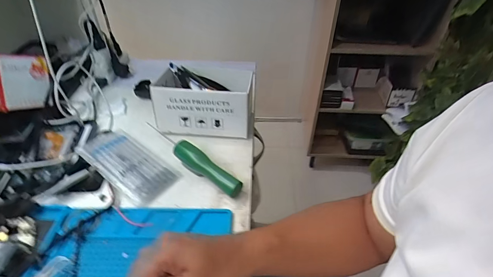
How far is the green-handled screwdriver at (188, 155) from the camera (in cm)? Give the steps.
Opposite edges: (147, 122), (238, 195)
Actual size across the view: about 19.7 cm
Size in the image = sqrt((238 - 147)^2 + (195 - 122)^2) = 117 px
Focal length: about 310 px
Distance = focal length * actual size / size in the image = 310 * 19.7 / 117 = 52.2 cm
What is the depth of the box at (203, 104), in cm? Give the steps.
Opposite edges: (151, 100), (254, 100)
Actual size across the view: about 19.8 cm
Size in the image = 254 - 151 = 103 px
Distance = focal length * actual size / size in the image = 310 * 19.8 / 103 = 59.6 cm
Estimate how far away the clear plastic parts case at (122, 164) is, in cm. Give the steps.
Opposite edges: (94, 137), (161, 193)
Actual size across the view: about 14.9 cm
Size in the image = sqrt((161 - 94)^2 + (193 - 137)^2) = 87 px
Distance = focal length * actual size / size in the image = 310 * 14.9 / 87 = 53.1 cm
